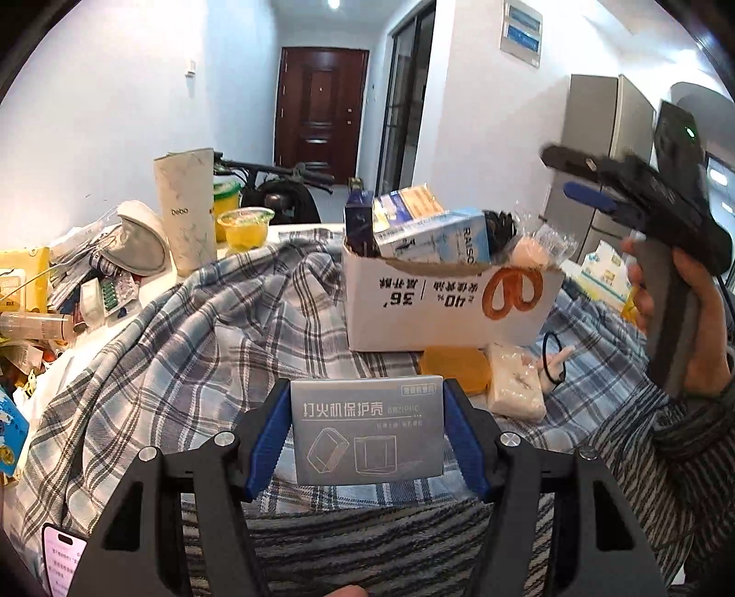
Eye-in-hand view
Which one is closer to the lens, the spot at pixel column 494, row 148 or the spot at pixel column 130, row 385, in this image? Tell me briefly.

Going with the spot at pixel column 130, row 385.

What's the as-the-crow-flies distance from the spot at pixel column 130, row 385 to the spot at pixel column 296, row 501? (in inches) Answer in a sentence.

I'd say 7.0 inches.

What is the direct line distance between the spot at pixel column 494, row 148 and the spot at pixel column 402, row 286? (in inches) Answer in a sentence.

It comes to 66.1 inches.

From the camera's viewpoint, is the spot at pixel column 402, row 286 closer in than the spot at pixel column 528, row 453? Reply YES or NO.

NO.

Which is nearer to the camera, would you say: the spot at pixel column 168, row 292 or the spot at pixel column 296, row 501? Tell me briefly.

Should be the spot at pixel column 296, row 501.

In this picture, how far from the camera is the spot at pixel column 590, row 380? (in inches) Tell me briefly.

Somewhere near 9.7 inches.

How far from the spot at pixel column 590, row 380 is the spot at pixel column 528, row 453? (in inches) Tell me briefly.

11.3 inches

